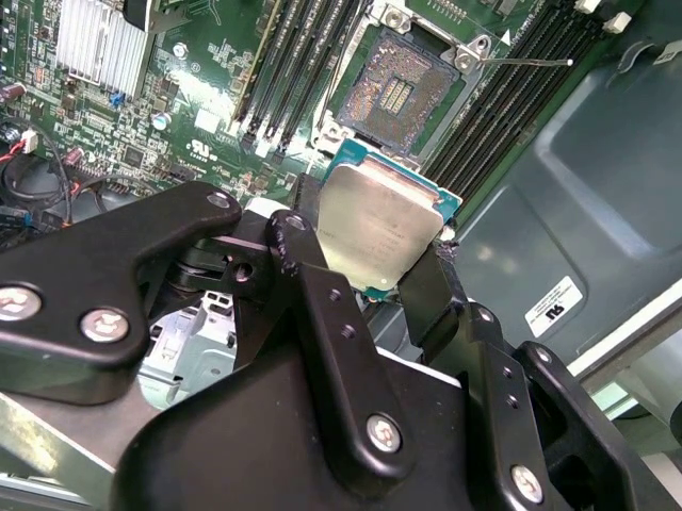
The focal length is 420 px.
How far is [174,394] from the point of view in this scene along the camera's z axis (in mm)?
289

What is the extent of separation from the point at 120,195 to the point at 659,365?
420mm

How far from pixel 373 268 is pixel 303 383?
86 mm

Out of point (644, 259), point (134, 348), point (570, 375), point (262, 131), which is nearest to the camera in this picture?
point (134, 348)

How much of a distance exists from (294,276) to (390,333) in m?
0.265

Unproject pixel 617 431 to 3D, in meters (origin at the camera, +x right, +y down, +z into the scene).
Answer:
(0.064, 0.041, 0.096)

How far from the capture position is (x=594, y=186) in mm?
209

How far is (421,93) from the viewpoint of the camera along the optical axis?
0.247 meters

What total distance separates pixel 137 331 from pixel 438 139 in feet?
0.778

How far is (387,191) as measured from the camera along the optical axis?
136 mm

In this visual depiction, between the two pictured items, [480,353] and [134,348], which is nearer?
[134,348]

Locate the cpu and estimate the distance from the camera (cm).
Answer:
[380, 226], 14.3 cm

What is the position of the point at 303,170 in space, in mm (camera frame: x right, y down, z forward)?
(-24, -55, 279)

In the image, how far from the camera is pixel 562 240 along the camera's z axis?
21.1cm

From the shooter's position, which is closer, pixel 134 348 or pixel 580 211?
pixel 134 348

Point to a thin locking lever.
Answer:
(523, 64)

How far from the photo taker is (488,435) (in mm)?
74

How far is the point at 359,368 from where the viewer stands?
7.0cm

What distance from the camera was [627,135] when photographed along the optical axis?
8.02 inches
